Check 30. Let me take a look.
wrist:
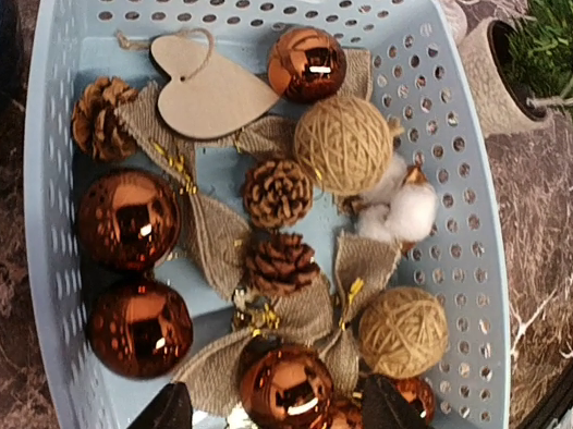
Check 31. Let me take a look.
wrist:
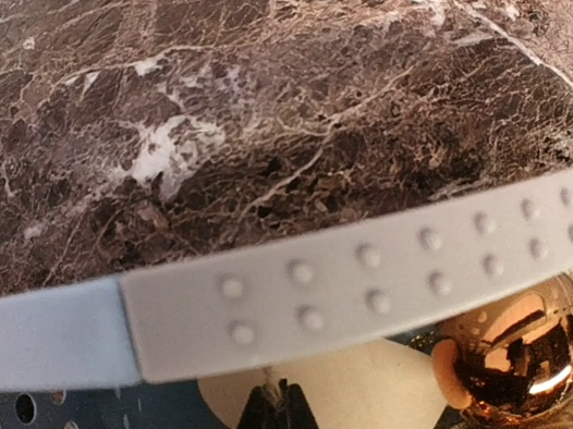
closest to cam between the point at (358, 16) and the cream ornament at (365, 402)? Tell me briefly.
It's the cream ornament at (365, 402).

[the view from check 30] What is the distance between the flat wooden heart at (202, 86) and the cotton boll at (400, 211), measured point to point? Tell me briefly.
12.5 cm

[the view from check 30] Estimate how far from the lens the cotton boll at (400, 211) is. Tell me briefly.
19.9 cm from the camera.

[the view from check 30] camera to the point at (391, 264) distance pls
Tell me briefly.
It's about 20.3 cm away.

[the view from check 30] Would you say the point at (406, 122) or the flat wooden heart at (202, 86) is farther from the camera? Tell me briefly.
The point at (406, 122) is deeper.

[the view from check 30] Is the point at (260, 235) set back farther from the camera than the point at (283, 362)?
yes

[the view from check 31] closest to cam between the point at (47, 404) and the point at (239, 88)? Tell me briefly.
Pretty sure it's the point at (47, 404).

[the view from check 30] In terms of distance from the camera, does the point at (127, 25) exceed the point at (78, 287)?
yes

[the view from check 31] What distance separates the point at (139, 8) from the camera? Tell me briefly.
The depth is 12.2 cm.

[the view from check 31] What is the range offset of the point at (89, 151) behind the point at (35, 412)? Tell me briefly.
Something like 4.3 cm.

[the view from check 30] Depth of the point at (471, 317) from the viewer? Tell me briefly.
It's 19.5 cm away.

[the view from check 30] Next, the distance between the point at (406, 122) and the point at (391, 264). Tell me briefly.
Around 9.0 cm.

